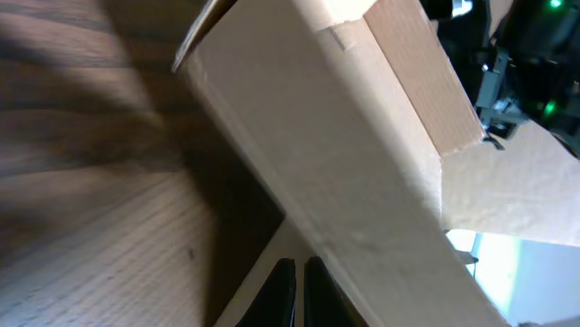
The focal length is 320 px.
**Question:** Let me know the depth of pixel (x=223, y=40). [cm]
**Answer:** 8

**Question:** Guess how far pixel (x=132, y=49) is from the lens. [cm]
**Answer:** 10

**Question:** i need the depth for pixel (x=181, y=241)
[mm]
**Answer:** 131

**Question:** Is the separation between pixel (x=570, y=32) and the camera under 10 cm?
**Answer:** Nope

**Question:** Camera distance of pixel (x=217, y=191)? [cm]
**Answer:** 15

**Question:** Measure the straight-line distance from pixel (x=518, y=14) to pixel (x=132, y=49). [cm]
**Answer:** 31

